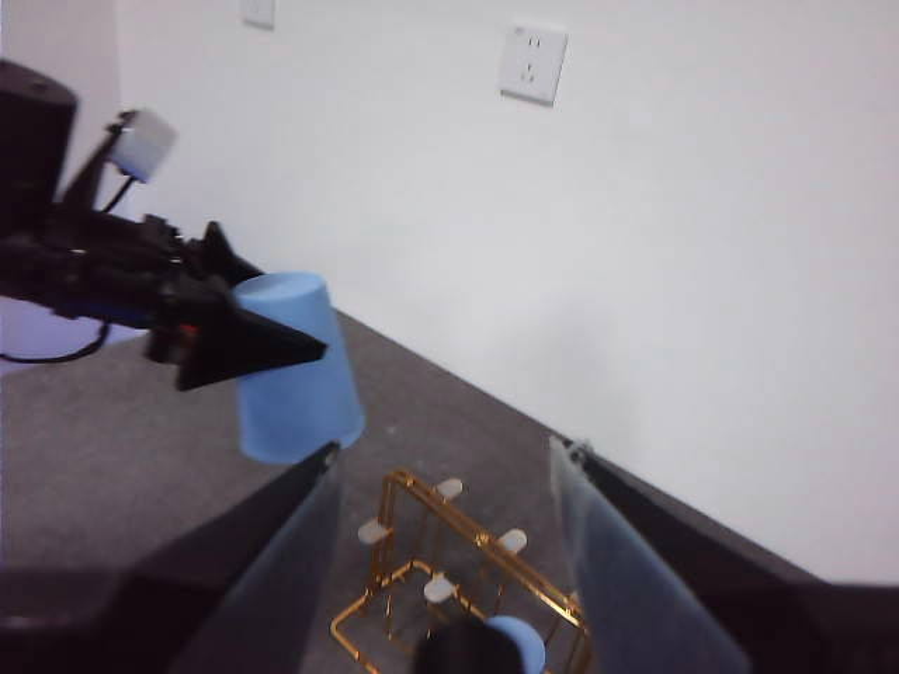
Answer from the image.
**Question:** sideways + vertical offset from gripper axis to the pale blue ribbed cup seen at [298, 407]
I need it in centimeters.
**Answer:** left by 10.2, then down by 11.5

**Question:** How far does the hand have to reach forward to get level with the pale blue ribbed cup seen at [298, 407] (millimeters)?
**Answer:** 241

